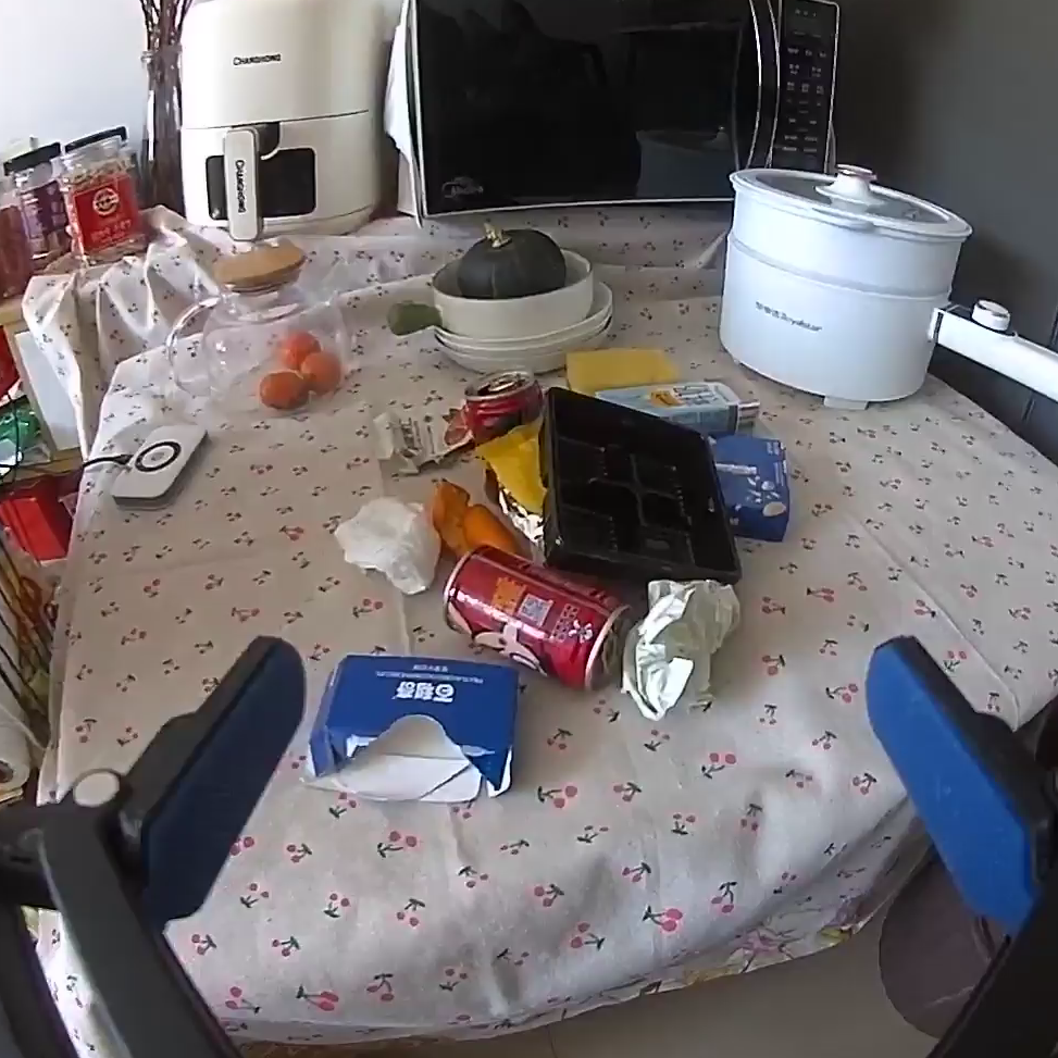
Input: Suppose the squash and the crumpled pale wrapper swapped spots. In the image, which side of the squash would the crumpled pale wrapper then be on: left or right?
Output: Left
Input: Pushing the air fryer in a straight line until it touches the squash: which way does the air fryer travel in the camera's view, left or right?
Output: Right
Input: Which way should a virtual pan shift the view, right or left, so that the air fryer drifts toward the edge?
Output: Right
